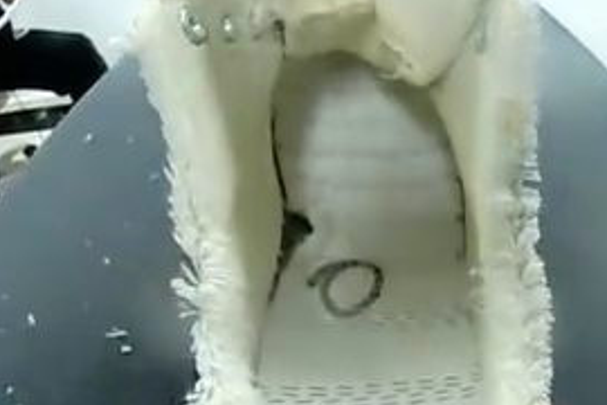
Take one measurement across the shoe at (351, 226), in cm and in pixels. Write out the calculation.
True size: about 7.1 cm
Opposite edges: (183, 251), (535, 199)
Apparent size = sqrt((535 - 183)^2 + (251 - 199)^2) = 356 px
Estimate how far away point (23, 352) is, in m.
0.130
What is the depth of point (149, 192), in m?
0.192
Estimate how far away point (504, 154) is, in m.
0.093
